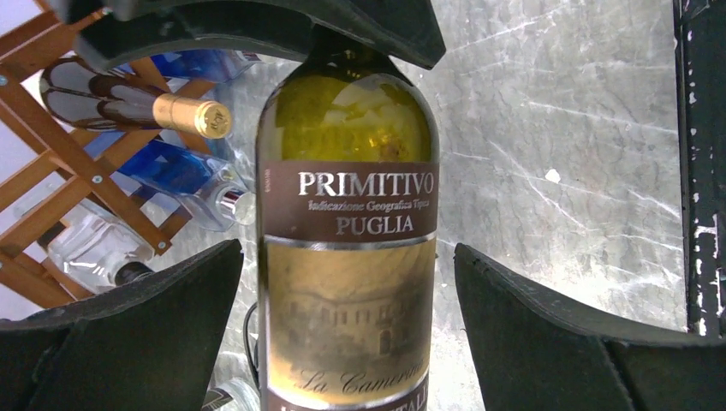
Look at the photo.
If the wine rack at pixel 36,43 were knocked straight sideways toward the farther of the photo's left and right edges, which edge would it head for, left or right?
right
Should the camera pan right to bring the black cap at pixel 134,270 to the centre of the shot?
no
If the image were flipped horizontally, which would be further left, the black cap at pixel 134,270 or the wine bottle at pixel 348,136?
the wine bottle
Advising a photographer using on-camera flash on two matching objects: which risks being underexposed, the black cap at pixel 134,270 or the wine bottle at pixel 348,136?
the black cap
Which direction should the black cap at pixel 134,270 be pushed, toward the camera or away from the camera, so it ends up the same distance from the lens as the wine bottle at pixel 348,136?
toward the camera
